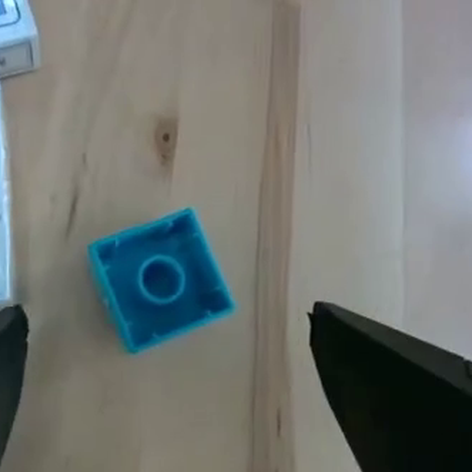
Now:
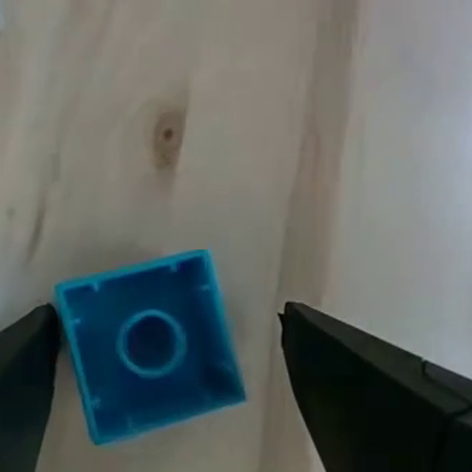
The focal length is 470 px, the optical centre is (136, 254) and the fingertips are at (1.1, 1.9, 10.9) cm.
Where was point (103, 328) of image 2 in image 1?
[125, 271]
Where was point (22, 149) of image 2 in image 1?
[59, 151]
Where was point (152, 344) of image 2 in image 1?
[162, 280]
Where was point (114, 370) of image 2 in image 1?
[137, 301]
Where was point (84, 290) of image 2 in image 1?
[109, 246]
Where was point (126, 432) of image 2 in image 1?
[152, 341]
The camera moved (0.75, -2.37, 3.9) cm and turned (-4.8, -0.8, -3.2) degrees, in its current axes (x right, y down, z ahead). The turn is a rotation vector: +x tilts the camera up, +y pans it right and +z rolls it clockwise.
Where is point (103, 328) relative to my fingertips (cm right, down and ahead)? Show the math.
Match in image 1: (125, 271)
Lens distortion: small
Without the rotation = (125, 271) rotated by (4.8, 0.8, 3.2) degrees = (132, 231)
Shift in y = 231 - 328 = -97 px
Pixels from centre = 231 - 254 = -23 px
Depth = (focal length × move down - pixels from centre × move ahead) / shift = (470 × (-2.37) - (-23) × 3.9) / (-97) = (-1113.9 - (-89.7)) / (-97) = -1024.2 / (-97) = 10.6 cm
Right of the camera = (x - centre x) × depth / focal length = (103 - 136) × 10.6 / 470 = -0.7 cm
Down from the camera = (y - centre y) × depth / focal length = (328 - 254) × 10.6 / 470 = 1.7 cm
Offset = (right, down, depth) - fingertips = (-0.7, 1.7, 10.6) - (1.1, 1.9, 10.9) = (-1.8, -0.2, -0.3) cm
Would closing now pinch that exact spot? yes
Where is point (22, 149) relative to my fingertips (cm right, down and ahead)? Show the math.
Match in image 1: (59, 151)
Lens distortion: small
Without the rotation = (59, 151) rotated by (4.8, 0.8, 3.2) degrees = (71, 105)
Shift in x = 71 - 22 = 49 px
Pixels from centre = 71 - 136 = -65 px
Depth = (focal length × move right - pixels from centre × move ahead) / shift = (470 × 0.75 - (-65) × 3.9) / 49 = (352.5 - (-253.5)) / 49 = 606 / 49 = 12.4 cm
Right of the camera = (x - centre x) × depth / focal length = (22 - 136) × 12.4 / 470 = -3.0 cm
Down from the camera = (y - centre y) × depth / focal length = (149 - 254) × 12.4 / 470 = -2.8 cm
Offset = (right, down, depth) - fingertips = (-3.0, -2.8, 12.4) - (1.1, 1.9, 10.9) = (-4.1, -4.7, 1.5) cm
Would closing now pinch that exact spot? no
